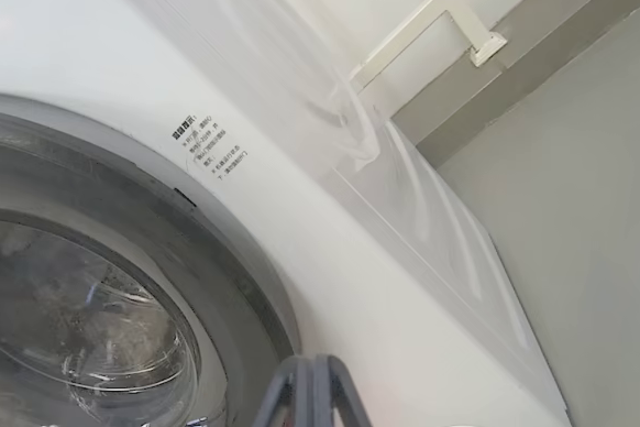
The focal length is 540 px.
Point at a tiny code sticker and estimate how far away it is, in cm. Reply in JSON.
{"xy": [200, 134], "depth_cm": 34.2}
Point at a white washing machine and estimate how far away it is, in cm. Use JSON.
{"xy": [19, 187], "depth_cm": 33.9}
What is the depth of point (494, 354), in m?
0.442
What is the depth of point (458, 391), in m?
0.462
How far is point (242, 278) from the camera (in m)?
0.357
